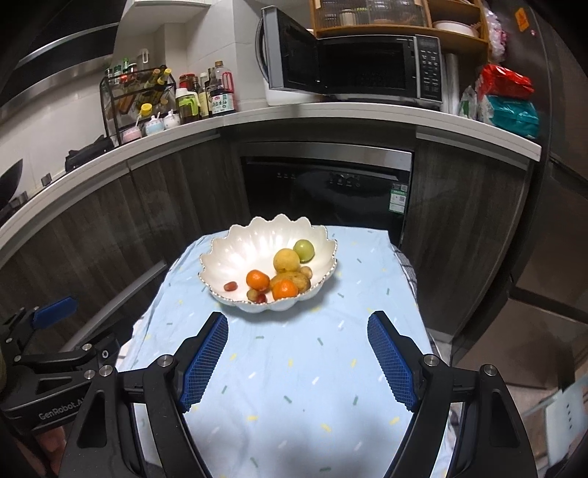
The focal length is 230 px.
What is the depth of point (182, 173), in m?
0.625
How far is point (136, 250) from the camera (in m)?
0.558
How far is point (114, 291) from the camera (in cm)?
51.0
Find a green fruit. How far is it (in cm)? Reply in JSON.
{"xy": [303, 250], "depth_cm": 48.3}
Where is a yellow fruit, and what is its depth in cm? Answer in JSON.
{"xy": [286, 260], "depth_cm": 44.2}
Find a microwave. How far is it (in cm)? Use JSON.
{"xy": [353, 66], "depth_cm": 57.1}
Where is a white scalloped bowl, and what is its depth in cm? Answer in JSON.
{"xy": [243, 250], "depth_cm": 53.0}
